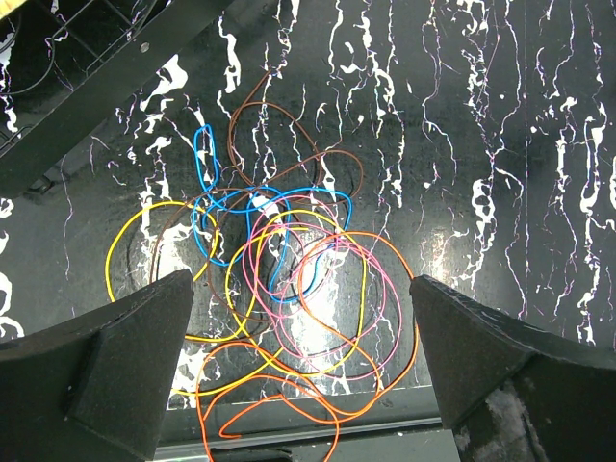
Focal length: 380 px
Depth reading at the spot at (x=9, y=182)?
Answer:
25.3 centimeters or so.
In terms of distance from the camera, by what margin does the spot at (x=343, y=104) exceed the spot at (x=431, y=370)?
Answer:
Depth difference is 21.9 centimeters.
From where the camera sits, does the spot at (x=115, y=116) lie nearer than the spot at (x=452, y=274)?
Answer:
yes
